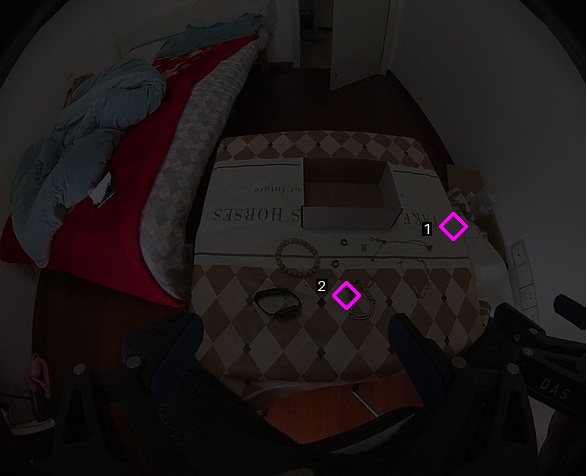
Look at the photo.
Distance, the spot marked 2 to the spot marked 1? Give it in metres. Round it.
0.31 m
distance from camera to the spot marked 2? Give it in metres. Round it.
0.37 m
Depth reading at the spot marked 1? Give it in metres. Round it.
0.42 m
